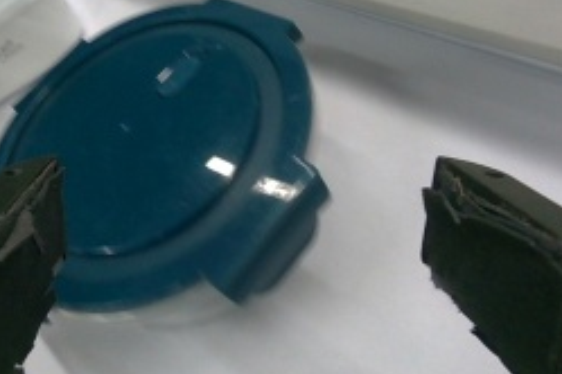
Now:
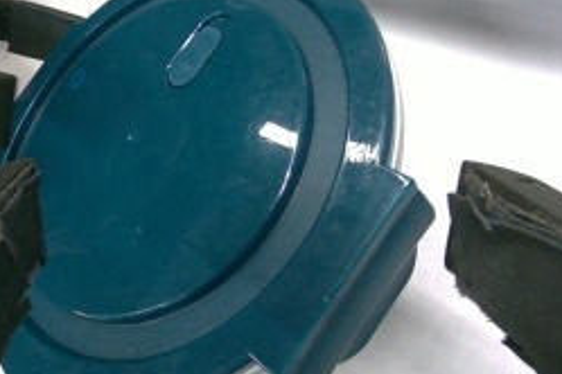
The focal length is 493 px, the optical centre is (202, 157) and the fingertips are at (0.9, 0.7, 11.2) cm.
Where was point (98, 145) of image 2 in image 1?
[98, 132]
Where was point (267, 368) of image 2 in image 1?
[208, 278]
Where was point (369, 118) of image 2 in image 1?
[295, 130]
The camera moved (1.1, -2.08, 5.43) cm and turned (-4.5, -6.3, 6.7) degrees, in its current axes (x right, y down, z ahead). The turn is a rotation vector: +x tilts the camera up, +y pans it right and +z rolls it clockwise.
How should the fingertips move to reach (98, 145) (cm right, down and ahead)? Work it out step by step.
Same point in image 1: (98, 132)
Lens distortion: small
Corrected for the turn = (98, 132) rotated by (4.5, 6.3, -6.7) degrees = (149, 103)
Parallax in x = 149 − 98 = 51 px
Pixels from centre = 149 − 202 = -53 px
Depth = (focal length × move right − pixels from centre × move ahead) / parallax = (493 × 1.1 − (-53) × 5.43) / 51 = (542.3 − (-287.79)) / 51 = 830.09 / 51 = 16.3 cm
Right of the camera = (x − centre x) × depth / focal length = (98 − 202) × 16.3 / 493 = -3.4 cm
Down from the camera = (y − centre y) × depth / focal length = (145 − 157) × 16.3 / 493 = -0.4 cm
From the fingertips = (right, down, depth) − fingertips = (-3.4, -0.4, 16.3) − (0.9, 0.7, 11.2) = (-4.3, -1.1, 5.1) cm
Between the fingers? no
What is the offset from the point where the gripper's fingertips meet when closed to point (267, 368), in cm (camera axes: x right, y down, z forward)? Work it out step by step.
Same point in image 1: (208, 278)
Lens distortion: small
Corrected for the turn = (208, 278) rotated by (4.5, 6.3, -6.7) degrees = (274, 234)
Parallax in y = 234 − 368 = -134 px
Pixels from centre = 234 − 157 = 77 px
Depth = (focal length × move down − pixels from centre × move ahead) / parallax = (493 × (-2.08) − 77 × 5.43) / (-134) = (-1025.44 − 418.11) / (-134) = -1443.55 / (-134) = 10.8 cm
Right of the camera = (x − centre x) × depth / focal length = (267 − 202) × 10.8 / 493 = 1.4 cm
Down from the camera = (y − centre y) × depth / focal length = (368 − 157) × 10.8 / 493 = 4.6 cm
From the fingertips = (right, down, depth) − fingertips = (1.4, 4.6, 10.8) − (0.9, 0.7, 11.2) = (0.5, 3.9, -0.4) cm
Between the fingers? no
